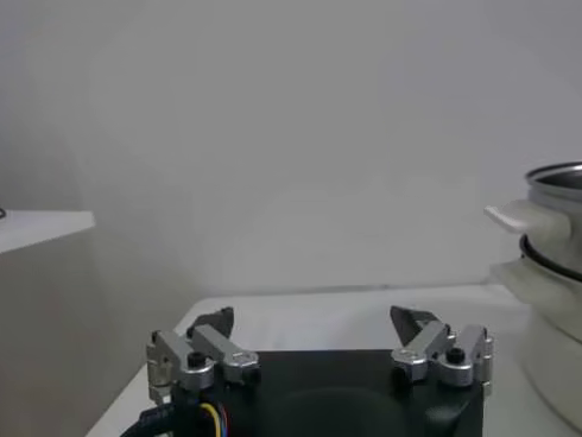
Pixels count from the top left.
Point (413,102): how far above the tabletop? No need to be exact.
309 millimetres
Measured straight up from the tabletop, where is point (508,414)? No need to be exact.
0 millimetres
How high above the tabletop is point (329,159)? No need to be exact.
234 millimetres
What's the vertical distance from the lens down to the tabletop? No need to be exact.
277 millimetres
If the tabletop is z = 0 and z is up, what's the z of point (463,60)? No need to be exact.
362 millimetres
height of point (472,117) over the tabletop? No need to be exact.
277 millimetres
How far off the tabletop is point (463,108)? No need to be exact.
292 millimetres
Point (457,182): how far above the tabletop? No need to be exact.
177 millimetres
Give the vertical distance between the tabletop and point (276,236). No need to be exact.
109 millimetres
